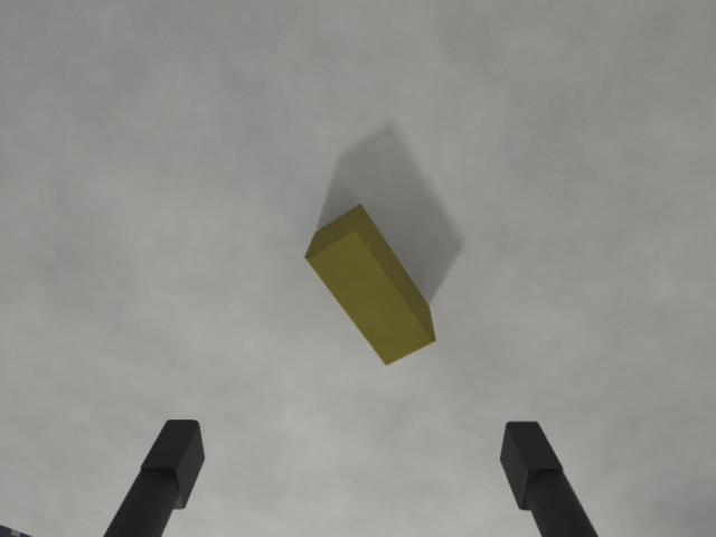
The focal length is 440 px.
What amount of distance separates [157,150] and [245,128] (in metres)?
0.046

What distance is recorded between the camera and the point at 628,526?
0.300m

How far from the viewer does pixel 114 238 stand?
23.3cm

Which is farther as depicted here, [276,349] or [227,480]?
[227,480]

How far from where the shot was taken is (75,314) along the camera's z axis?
0.833ft

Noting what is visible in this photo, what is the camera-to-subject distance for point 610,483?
0.285 meters

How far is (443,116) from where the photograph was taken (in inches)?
7.85

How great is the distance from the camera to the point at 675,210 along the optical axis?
0.693 ft

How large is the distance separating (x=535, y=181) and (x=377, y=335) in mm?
104

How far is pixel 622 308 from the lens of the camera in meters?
0.234

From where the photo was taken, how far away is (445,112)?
199 mm

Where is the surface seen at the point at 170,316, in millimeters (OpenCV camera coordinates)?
(-107, 27, 251)

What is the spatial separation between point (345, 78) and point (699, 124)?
15.9cm

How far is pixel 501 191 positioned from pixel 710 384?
0.561 feet

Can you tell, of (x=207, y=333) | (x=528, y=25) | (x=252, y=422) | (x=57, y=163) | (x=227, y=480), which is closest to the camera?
(x=528, y=25)

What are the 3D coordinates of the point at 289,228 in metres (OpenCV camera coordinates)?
(-0.035, -0.020, 0.225)

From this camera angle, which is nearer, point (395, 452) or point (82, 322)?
point (82, 322)
